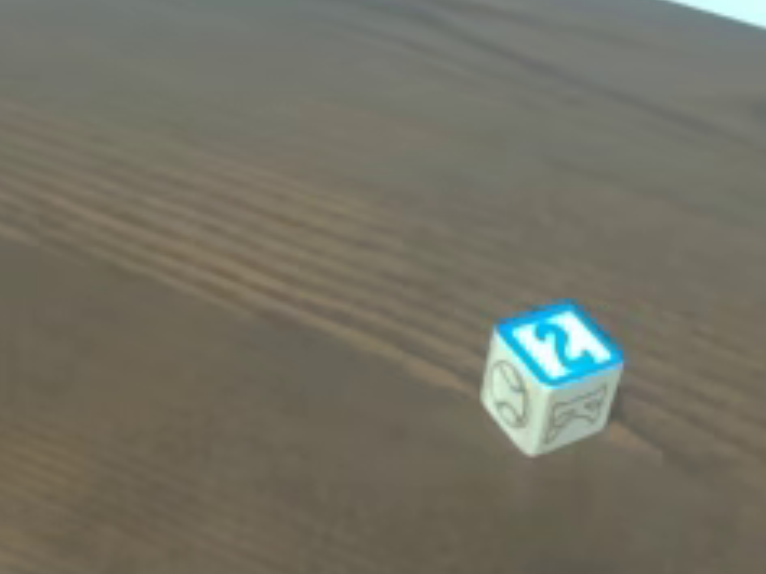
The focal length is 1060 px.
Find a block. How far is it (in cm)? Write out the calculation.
Pixel: (553, 364)
Edges: (497, 326), (598, 427)
Size in the image = sqrt((598 - 497)^2 + (427 - 326)^2) = 143 px
Actual size ≈ 4.4 cm
Depth = focal length * actual size / size in the image = 1060 * 4.4 / 143 = 32.6 cm
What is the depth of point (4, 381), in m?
0.306
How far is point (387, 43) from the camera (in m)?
0.497
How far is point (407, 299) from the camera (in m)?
0.362
